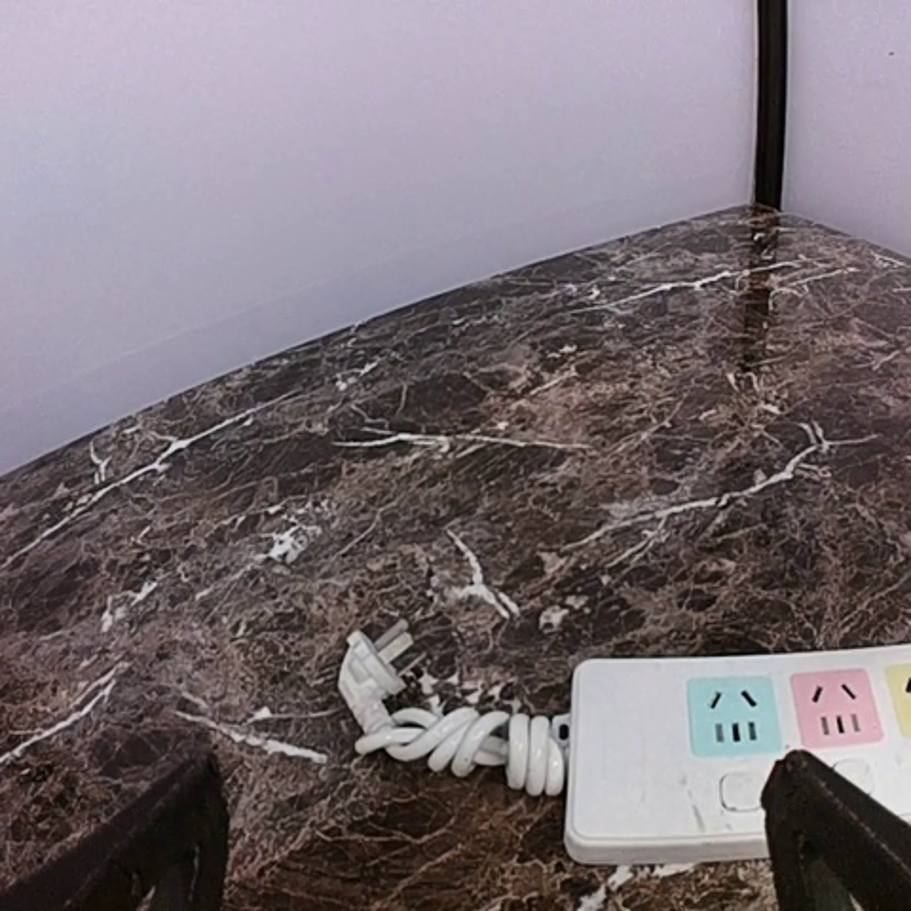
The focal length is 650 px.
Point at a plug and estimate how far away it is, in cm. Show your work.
Position in the image: (367, 678)
Opposite edges: (342, 667), (402, 680)
Span in pixels = sqrt((402 - 342)^2 + (680 - 667)^2) = 61 px
Real span: about 2.6 cm
Distance = focal length * real span / span in pixels = 650 * 2.6 / 61 = 27.7 cm
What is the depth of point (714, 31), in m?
0.655
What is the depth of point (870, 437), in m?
0.378
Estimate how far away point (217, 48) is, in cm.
42.0
